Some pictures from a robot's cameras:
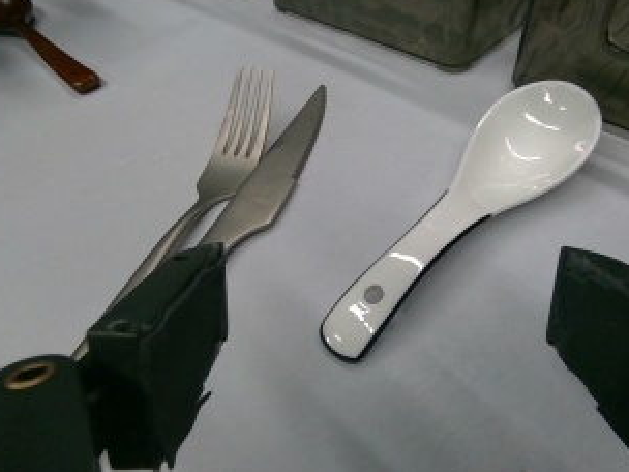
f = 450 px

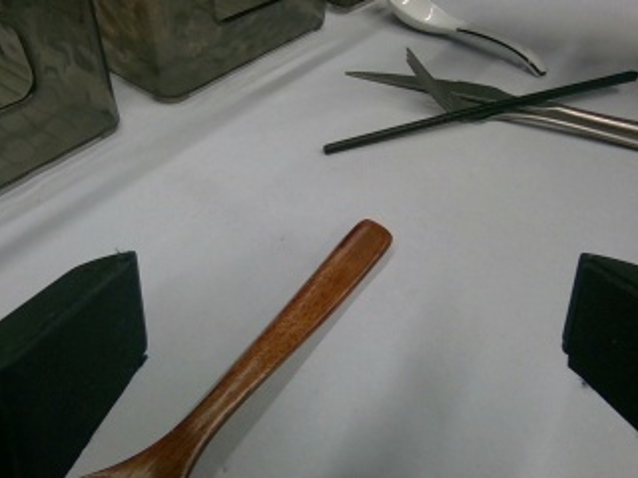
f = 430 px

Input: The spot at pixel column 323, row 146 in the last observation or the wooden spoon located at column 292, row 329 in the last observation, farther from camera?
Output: the spot at pixel column 323, row 146 in the last observation
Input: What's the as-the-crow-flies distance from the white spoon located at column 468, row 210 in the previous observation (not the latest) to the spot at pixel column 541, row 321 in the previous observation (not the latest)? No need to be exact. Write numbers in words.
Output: four centimetres
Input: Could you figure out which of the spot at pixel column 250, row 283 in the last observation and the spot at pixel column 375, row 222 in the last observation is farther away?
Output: the spot at pixel column 375, row 222 in the last observation
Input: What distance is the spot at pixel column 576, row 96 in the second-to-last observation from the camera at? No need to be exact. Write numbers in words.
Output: sixteen centimetres
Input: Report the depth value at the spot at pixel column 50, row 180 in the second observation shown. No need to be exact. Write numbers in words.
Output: eighteen centimetres
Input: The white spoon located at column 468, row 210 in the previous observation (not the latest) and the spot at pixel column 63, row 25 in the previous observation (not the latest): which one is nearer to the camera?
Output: the white spoon located at column 468, row 210 in the previous observation (not the latest)
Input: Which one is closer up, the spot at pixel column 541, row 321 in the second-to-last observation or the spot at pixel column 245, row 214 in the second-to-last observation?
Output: the spot at pixel column 541, row 321 in the second-to-last observation
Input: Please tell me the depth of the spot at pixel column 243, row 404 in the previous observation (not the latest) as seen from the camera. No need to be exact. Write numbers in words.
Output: thirteen centimetres
